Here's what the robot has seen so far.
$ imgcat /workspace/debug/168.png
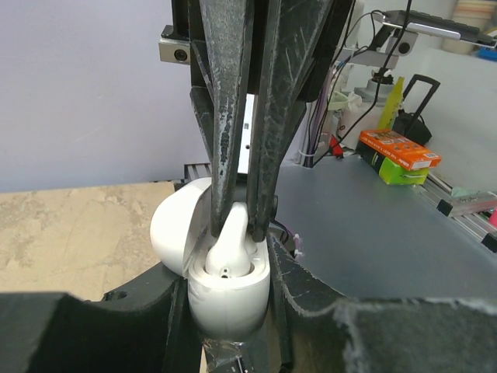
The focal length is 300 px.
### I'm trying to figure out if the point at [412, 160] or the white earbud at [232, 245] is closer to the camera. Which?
white earbud at [232, 245]

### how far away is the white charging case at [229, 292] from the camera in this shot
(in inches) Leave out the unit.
3.1

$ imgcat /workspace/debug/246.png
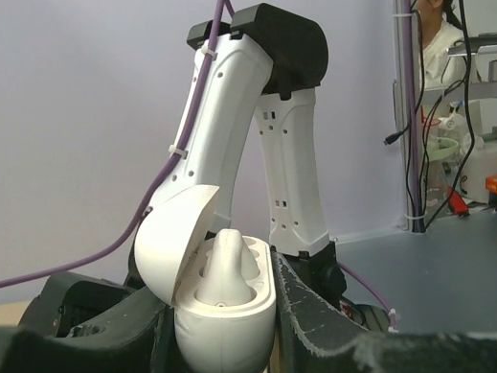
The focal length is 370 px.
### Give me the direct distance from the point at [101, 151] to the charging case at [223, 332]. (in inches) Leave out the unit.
29.3

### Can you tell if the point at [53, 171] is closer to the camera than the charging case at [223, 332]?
No.

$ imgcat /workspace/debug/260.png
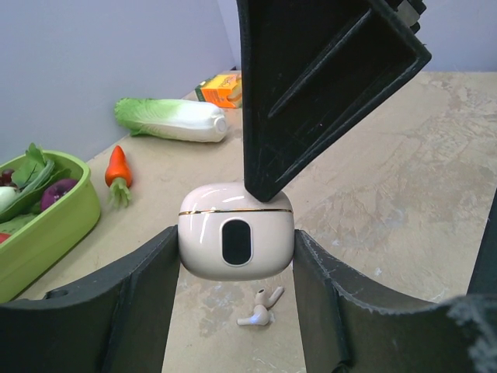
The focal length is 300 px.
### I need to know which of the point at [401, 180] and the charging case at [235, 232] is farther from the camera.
point at [401, 180]

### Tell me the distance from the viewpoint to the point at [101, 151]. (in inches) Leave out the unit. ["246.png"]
29.7

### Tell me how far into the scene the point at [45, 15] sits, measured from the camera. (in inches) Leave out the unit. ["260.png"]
21.6

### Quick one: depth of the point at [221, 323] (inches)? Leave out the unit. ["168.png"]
3.2

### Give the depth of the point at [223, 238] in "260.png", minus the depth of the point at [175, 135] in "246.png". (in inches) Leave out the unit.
-24.2

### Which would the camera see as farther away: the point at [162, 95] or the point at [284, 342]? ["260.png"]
point at [162, 95]

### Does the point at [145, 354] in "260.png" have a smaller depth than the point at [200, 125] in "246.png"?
Yes.

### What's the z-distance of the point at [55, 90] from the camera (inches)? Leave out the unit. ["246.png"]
28.5

